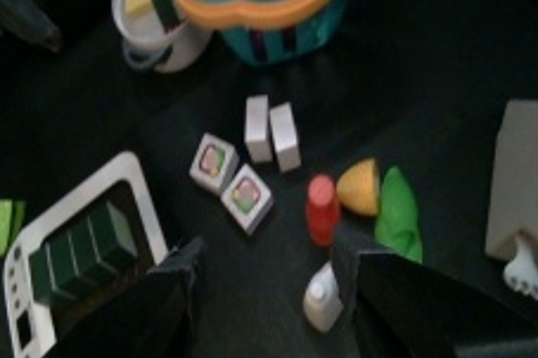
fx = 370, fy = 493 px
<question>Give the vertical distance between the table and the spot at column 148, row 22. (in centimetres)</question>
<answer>4.7 centimetres</answer>
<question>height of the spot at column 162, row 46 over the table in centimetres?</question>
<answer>4.9 centimetres</answer>
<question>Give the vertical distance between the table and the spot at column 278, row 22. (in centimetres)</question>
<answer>11.7 centimetres</answer>
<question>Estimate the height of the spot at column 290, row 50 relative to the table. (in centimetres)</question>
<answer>2.5 centimetres</answer>
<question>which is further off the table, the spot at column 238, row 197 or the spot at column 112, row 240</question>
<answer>The spot at column 112, row 240</answer>
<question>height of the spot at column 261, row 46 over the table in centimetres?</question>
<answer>4.5 centimetres</answer>
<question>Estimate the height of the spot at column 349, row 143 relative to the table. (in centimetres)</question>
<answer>0.0 centimetres</answer>
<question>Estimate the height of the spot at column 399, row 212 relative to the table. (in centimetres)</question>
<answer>1.8 centimetres</answer>
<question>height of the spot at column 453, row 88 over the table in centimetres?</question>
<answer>0.0 centimetres</answer>
